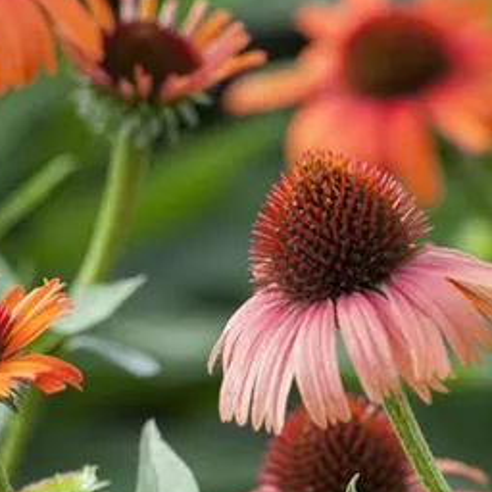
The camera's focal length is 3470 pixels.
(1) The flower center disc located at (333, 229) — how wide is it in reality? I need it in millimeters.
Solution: About 29 millimeters, judging by the image.
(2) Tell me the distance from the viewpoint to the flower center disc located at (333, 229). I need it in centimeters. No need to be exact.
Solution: It's about 58 centimeters away.
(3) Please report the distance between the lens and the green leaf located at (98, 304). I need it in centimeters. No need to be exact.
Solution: The camera is 66 centimeters from the green leaf located at (98, 304).
